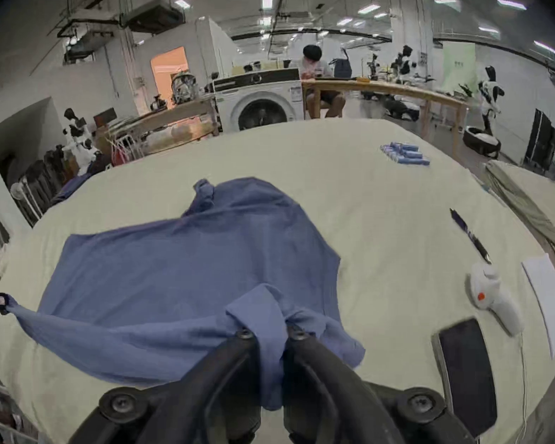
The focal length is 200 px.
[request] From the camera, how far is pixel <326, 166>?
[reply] 50.3 cm
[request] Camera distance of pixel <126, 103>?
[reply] 408.8 cm
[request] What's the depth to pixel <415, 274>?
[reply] 24.2 cm
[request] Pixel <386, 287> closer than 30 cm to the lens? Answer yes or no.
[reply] yes
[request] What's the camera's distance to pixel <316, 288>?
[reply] 24.7 cm
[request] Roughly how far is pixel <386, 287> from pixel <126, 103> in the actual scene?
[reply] 689.8 cm
